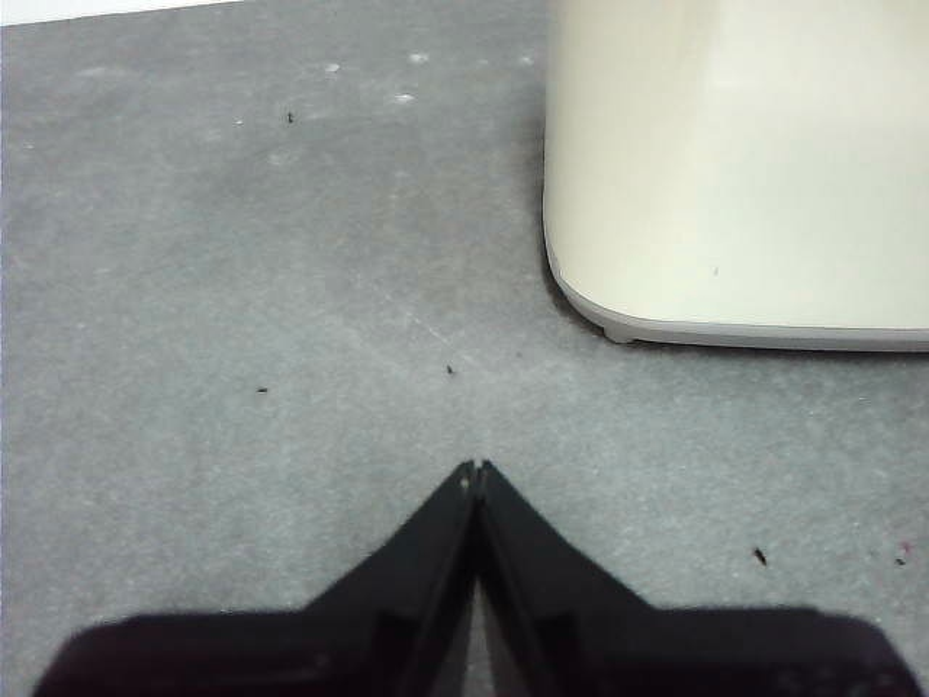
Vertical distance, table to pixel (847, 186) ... 8.0 cm
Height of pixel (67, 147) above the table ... 0.0 cm
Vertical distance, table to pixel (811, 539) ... 0.0 cm
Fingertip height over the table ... 7.2 cm
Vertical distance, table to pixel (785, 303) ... 3.6 cm
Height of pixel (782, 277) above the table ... 4.7 cm
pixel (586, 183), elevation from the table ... 7.1 cm
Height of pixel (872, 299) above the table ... 3.8 cm
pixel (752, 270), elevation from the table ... 4.9 cm
